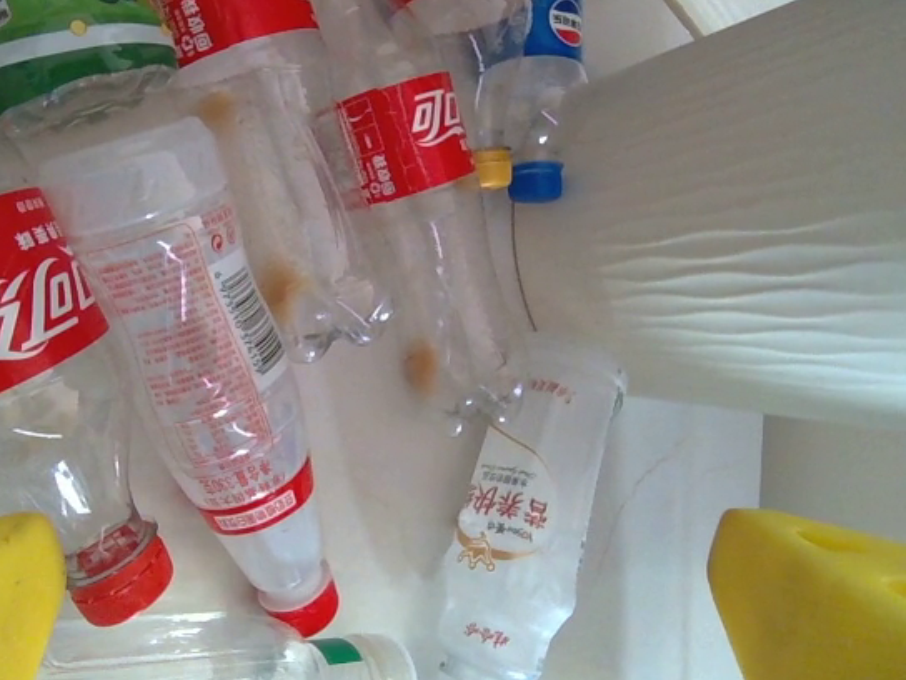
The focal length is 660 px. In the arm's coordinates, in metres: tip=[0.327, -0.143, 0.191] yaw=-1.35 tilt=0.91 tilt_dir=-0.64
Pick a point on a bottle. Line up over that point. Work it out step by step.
Bottle: pixel (397, 99)
Where the gripper would land: (77, 461)
Offset right in the image: about 0.120 m
Offset up in the image: about 0.135 m
Image right, in the arm's axes = (cos(yaw), sin(yaw)) = (cos(-1.35), sin(-1.35)) = (0.219, -0.976)
Image up, in the arm's axes = (-sin(yaw), cos(yaw)) = (0.976, 0.219)
Move = offset right * image right + offset up * image up = 0.120 * (0.219, -0.976) + 0.135 * (0.976, 0.219) = (0.158, -0.088) m
Goal = tip + move = (0.327, -0.143) + (0.158, -0.088) = (0.485, -0.231) m
Distance to move = sqrt(0.158^2 + (-0.088)^2) = 0.181 m
Lined up already (within 0.02 m)? 0.181 >= 0.02, so no
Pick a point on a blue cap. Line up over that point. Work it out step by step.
Blue cap: pixel (537, 182)
Where the gripper would land: (77, 461)
Offset right in the image: about 0.243 m
Offset up in the image: about 0.125 m
Image right, in the arm's axes = (cos(yaw), sin(yaw)) = (cos(-1.35), sin(-1.35)) = (0.219, -0.976)
Image up, in the arm's axes = (-sin(yaw), cos(yaw)) = (0.976, 0.219)
Move = offset right * image right + offset up * image up = 0.243 * (0.219, -0.976) + 0.125 * (0.976, 0.219) = (0.175, -0.210) m
Goal = tip + move = (0.327, -0.143) + (0.175, -0.210) = (0.502, -0.353) m
Distance to move = sqrt(0.175^2 + (-0.210)^2) = 0.273 m
Lined up already (within 0.02 m)? 0.273 >= 0.02, so no
